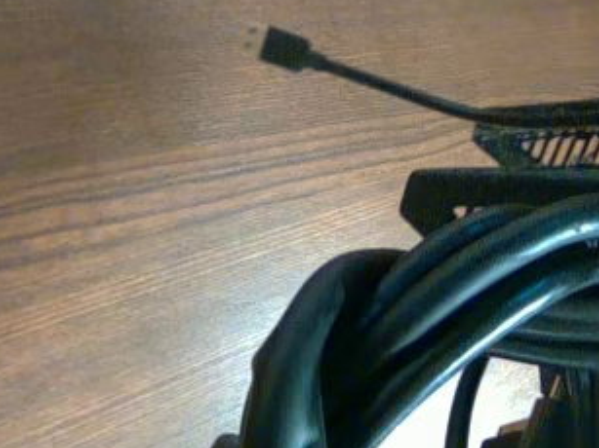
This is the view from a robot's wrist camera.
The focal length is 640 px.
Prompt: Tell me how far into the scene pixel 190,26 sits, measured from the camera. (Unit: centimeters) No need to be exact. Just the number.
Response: 32

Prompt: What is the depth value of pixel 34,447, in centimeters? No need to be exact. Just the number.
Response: 26

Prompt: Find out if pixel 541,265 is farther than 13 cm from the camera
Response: no

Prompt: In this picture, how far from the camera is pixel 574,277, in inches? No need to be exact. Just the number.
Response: 4

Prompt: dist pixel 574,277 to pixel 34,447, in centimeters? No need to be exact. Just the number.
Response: 24

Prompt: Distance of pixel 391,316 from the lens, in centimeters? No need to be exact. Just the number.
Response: 9

